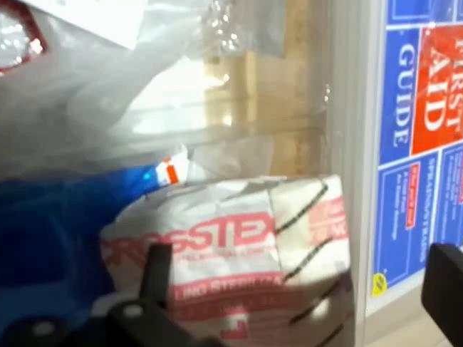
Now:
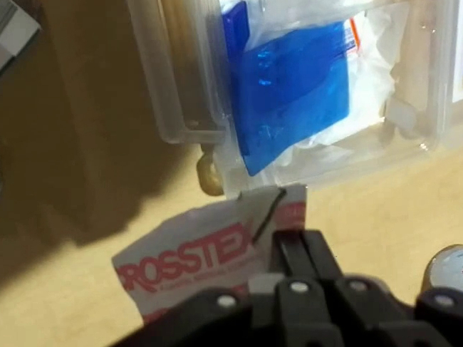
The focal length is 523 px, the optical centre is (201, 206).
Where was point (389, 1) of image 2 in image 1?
[237, 131]
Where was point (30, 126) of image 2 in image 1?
out of view
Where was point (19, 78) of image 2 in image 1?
out of view
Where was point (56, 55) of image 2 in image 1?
out of view
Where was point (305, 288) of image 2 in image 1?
on the gripper
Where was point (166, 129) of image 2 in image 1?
out of view
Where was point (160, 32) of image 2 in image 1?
out of view
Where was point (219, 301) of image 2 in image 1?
on the gripper
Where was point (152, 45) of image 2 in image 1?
out of view
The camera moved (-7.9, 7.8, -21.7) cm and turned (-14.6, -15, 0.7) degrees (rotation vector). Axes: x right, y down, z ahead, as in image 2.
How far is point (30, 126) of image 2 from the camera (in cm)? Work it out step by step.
In image 1: out of view, so can't triangulate
Depth: about 38.2 cm
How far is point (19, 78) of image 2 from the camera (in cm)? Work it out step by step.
In image 1: out of view, so can't triangulate
Depth: about 36.2 cm
